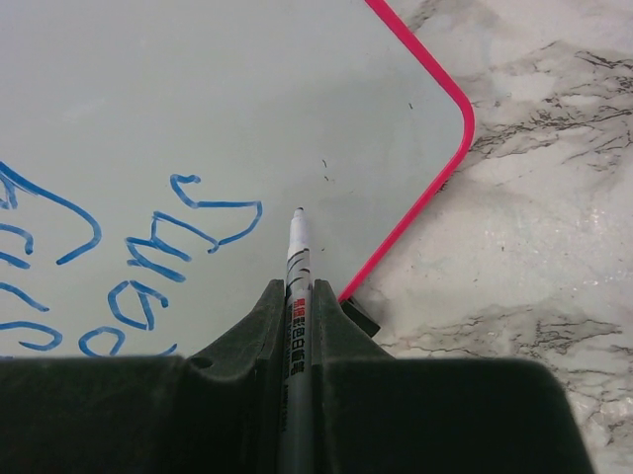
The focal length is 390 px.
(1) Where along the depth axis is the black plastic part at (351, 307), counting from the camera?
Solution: Around 22.4 centimeters
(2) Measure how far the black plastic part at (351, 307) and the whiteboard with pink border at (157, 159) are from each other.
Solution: Around 13.1 centimeters
